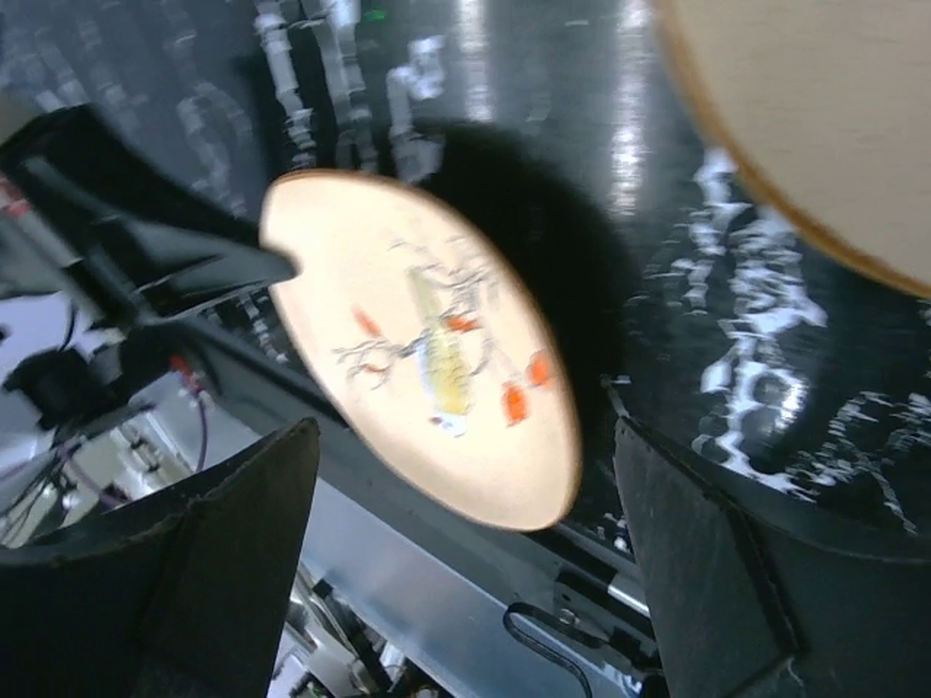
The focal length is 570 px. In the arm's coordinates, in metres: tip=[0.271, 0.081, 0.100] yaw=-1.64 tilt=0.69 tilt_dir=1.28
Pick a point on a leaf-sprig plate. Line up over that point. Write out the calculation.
Leaf-sprig plate: pixel (438, 351)
Where the gripper would land: (624, 278)
Gap right in the picture ≈ -0.074 m
Gap up in the picture ≈ -0.062 m
Picture right, in the arm's axes = (cos(yaw), sin(yaw)) = (cos(-1.64), sin(-1.64)) = (-0.069, -0.998)
Picture up, in the arm's axes = (-sin(yaw), cos(yaw)) = (0.998, -0.069)
Move = gap right · picture right + gap up · picture up = -0.074 · (-0.069, -0.998) + (-0.062) · (0.998, -0.069) = (-0.057, 0.078) m
Target = tip + move = (0.271, 0.081) + (-0.057, 0.078) = (0.214, 0.159) m
Distance to move = √((-0.057)² + 0.078²) = 0.097 m
Lined up already (within 0.02 m)? 0.097 ≥ 0.02, so no
